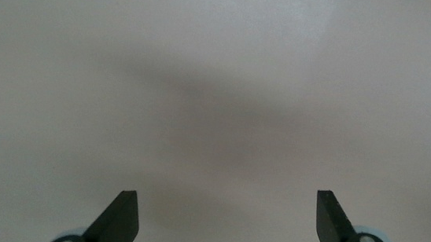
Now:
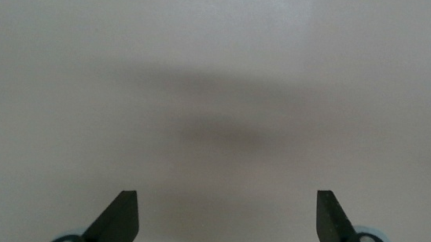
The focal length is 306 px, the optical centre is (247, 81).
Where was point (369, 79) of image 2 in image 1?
[368, 103]
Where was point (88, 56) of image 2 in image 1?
[104, 26]
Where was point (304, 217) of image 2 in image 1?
[280, 223]
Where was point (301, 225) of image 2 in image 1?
[275, 230]
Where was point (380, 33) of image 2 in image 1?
[387, 61]
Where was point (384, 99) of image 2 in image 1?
[378, 124]
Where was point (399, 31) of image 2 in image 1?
[405, 62]
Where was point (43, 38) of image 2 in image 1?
[64, 1]
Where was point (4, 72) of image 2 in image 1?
[18, 26]
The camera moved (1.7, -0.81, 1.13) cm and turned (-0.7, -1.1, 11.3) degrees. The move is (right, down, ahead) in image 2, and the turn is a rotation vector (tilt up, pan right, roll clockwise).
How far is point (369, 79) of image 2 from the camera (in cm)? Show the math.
Match in image 1: (368, 103)
Lens distortion: small
Corrected for the turn = (368, 103) rotated by (0.7, 1.1, -11.3) degrees = (376, 75)
Shift in x = 376 - 369 = 7 px, too small to triangulate
Estimated depth ≈ 48.8 cm
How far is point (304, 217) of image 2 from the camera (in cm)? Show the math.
Match in image 1: (280, 223)
Lens distortion: small
Corrected for the turn = (280, 223) rotated by (0.7, 1.1, -11.3) degrees = (313, 209)
Shift in x = 313 - 304 = 9 px, too small to triangulate
Estimated depth ≈ 52.9 cm
